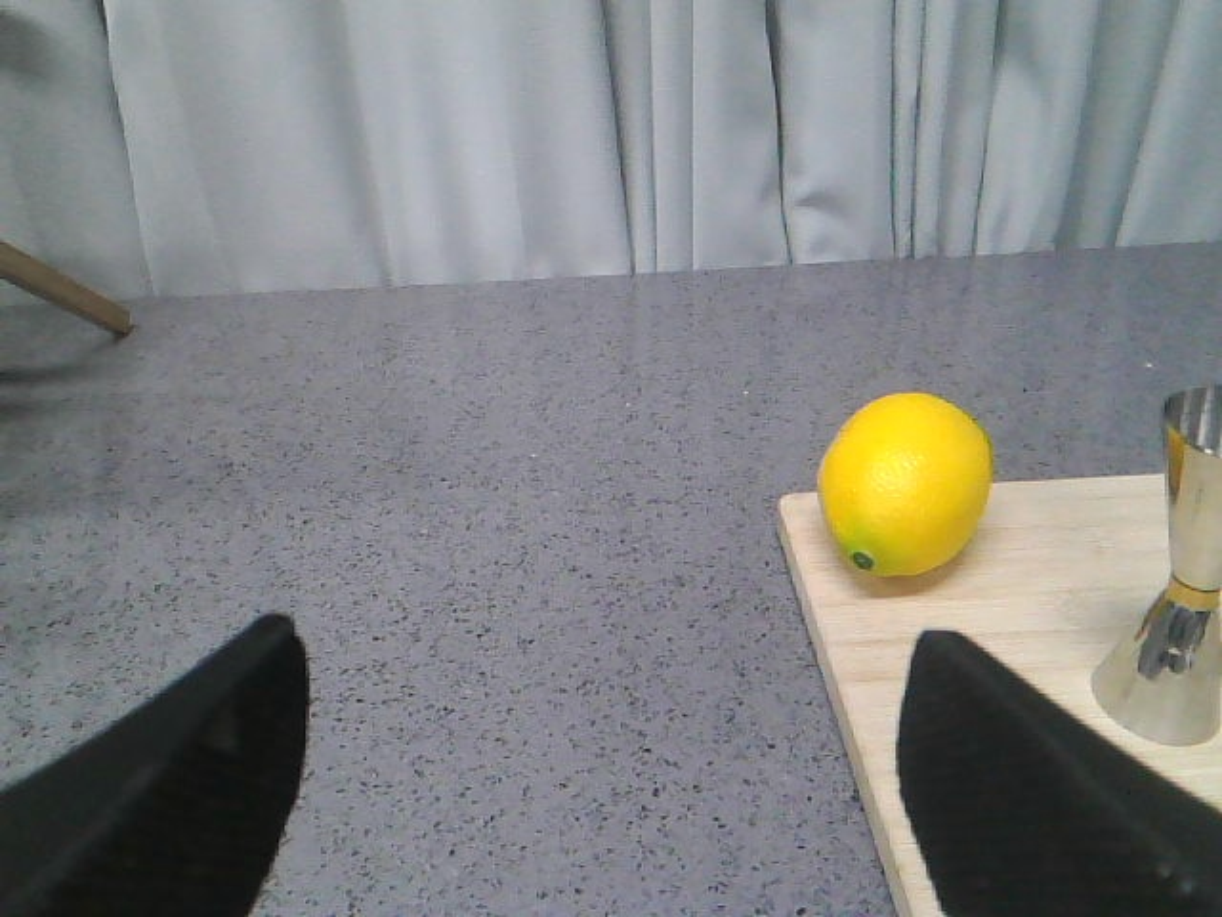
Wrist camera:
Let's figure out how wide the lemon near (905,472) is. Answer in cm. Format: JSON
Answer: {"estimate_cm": 6.4}
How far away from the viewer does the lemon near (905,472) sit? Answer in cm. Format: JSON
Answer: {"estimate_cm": 36.8}
